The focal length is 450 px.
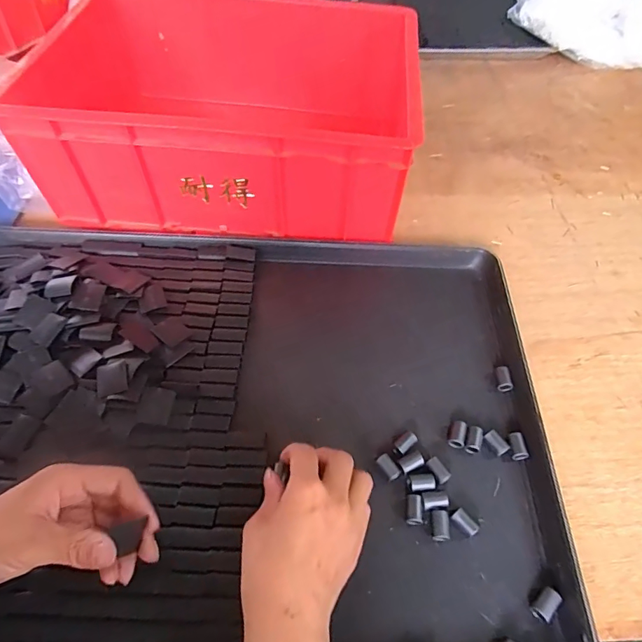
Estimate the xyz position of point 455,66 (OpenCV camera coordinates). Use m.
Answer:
(0.245, -0.462, 0.818)

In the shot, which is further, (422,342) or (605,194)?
(605,194)

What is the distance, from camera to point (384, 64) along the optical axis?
2.026 feet

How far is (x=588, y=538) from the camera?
13.54 inches

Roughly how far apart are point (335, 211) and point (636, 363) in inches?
13.54

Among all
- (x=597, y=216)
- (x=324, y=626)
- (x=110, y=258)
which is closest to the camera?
(x=324, y=626)

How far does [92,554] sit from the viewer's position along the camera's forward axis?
27.8 centimetres

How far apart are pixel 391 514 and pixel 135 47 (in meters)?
0.67

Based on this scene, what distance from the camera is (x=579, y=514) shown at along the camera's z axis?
0.36 meters

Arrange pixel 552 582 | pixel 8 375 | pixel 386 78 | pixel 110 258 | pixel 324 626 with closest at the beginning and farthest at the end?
pixel 324 626 → pixel 552 582 → pixel 8 375 → pixel 110 258 → pixel 386 78

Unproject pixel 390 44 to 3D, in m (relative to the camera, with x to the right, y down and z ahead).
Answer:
(0.092, -0.366, 0.599)

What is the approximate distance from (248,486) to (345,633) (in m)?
0.12

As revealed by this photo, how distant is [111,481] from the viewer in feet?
1.02

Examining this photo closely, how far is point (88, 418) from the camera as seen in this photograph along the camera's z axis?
380mm

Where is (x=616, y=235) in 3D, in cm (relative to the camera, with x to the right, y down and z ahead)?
(36.8, -10.6, 55.1)

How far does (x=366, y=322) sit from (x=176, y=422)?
0.677ft

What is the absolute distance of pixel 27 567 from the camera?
0.914 ft

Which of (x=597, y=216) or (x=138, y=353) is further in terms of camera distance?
(x=597, y=216)

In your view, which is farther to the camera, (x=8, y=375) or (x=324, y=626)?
(x=8, y=375)

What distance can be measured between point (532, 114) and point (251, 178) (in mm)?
522

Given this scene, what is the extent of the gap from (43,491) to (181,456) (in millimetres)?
100

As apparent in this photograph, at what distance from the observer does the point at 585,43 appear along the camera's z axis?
79.5cm

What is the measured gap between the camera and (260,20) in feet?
1.92
